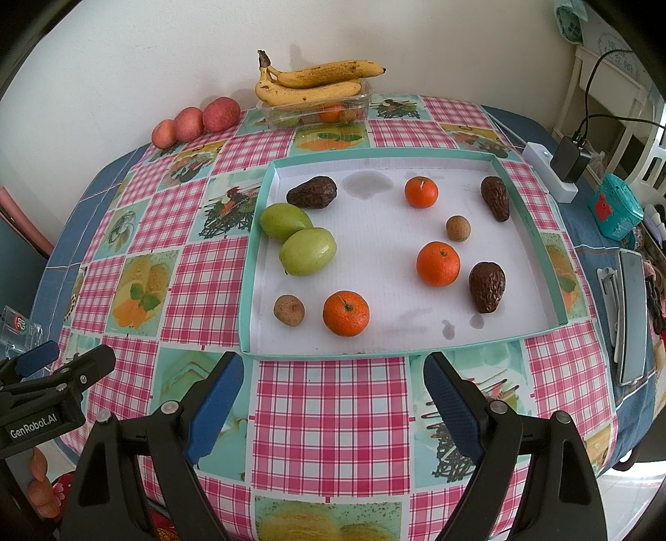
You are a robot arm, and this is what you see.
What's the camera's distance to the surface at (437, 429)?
It's about 166 mm away.
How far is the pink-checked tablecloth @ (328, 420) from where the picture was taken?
Roughly 181 mm from the viewpoint.
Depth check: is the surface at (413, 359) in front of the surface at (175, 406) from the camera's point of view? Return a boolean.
False
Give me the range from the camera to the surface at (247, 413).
Estimated at 189 mm.
